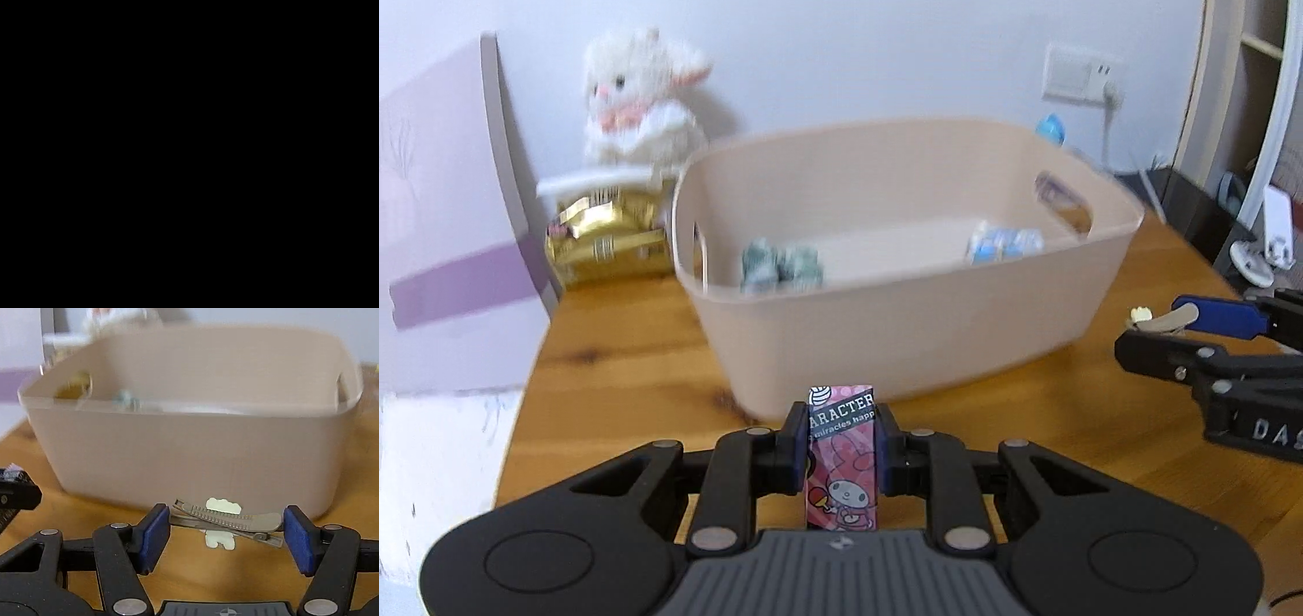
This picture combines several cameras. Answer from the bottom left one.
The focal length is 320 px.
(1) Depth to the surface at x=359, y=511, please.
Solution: Looks like 0.26 m.
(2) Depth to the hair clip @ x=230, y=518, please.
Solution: Looks like 0.13 m.
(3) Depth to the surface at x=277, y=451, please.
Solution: Looks like 0.21 m.
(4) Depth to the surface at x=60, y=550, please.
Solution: Looks like 0.09 m.
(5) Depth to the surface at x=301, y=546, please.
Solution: Looks like 0.10 m.
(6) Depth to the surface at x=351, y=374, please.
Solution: Looks like 0.23 m.
